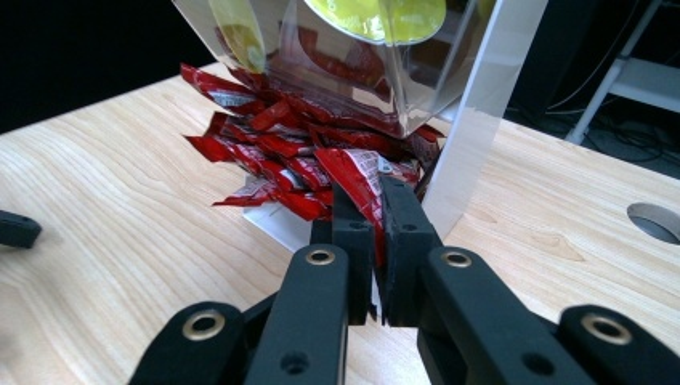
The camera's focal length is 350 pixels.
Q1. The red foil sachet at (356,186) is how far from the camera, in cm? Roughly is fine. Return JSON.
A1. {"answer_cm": 10}

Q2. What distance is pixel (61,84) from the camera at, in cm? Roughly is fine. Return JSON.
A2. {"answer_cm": 78}

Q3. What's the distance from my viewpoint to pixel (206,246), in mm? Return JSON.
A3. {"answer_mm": 258}

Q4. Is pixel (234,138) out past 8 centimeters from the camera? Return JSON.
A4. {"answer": true}

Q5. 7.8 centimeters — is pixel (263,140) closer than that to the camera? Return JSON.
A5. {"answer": false}

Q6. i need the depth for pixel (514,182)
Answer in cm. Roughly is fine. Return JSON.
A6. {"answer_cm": 33}

